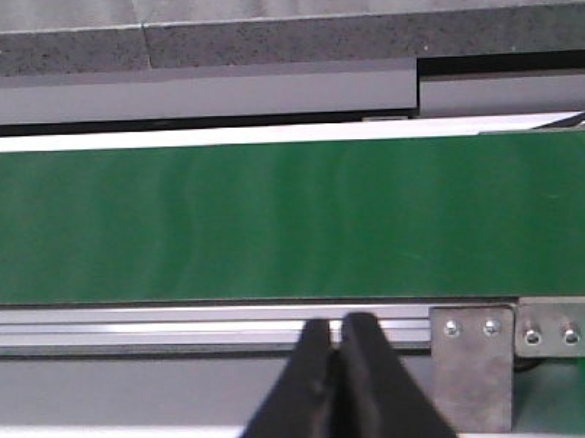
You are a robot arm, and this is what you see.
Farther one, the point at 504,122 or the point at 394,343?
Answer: the point at 504,122
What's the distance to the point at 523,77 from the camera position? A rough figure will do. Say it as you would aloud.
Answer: fifty-eight centimetres
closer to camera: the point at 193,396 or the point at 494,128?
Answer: the point at 193,396
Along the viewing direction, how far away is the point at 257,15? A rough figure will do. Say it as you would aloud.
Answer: fifty-seven centimetres
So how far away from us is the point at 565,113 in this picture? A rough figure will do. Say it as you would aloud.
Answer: fifty-eight centimetres
